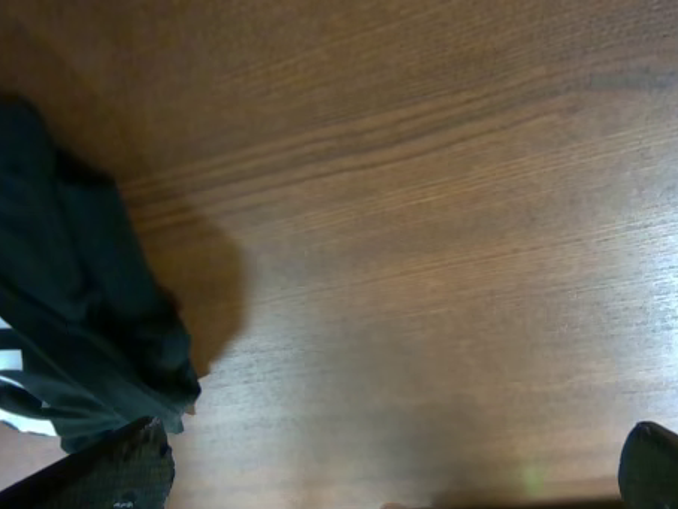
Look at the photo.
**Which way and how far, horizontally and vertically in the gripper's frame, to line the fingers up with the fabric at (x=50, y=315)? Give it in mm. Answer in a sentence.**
The gripper should go 226 millimeters left and 87 millimeters down.

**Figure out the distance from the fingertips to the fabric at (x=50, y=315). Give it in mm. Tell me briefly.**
approx 313 millimeters

